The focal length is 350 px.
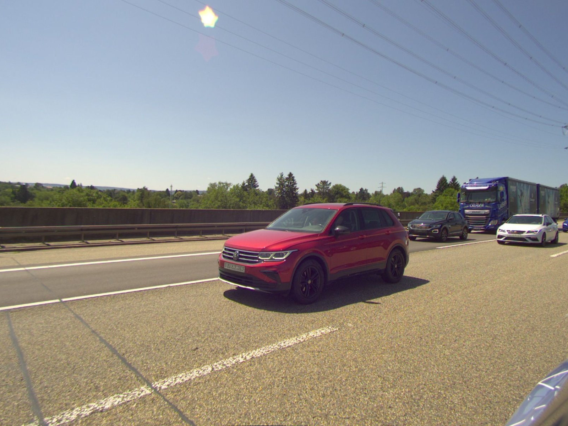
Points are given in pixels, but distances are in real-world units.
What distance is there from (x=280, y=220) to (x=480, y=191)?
24420 millimetres

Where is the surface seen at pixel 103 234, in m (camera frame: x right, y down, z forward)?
(-7.87, 0.91, 14.94)

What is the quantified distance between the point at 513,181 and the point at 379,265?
78.7 ft

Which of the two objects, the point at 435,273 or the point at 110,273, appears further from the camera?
the point at 435,273

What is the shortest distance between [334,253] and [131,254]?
7.81 metres

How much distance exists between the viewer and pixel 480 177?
26516 mm

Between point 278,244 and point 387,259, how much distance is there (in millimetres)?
2615

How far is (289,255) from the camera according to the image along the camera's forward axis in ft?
18.1

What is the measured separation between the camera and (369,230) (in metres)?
6.91

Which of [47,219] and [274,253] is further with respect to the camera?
[47,219]

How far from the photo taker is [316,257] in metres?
6.13

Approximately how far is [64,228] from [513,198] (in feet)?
91.7

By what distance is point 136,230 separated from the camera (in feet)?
48.5

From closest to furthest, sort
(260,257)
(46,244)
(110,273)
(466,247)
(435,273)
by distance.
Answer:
(260,257) → (110,273) → (435,273) → (46,244) → (466,247)

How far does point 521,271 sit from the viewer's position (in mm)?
9035

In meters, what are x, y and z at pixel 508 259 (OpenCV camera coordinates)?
(7.05, 1.40, 11.46)

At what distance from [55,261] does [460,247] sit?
14568mm

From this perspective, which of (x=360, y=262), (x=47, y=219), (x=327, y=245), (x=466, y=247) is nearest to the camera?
(x=327, y=245)

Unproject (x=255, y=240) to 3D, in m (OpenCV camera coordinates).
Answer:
(-0.48, 0.45, 5.86)

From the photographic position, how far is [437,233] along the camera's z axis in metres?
17.4

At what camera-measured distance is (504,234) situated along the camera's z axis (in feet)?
55.5

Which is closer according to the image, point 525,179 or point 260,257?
point 260,257

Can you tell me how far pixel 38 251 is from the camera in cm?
1175
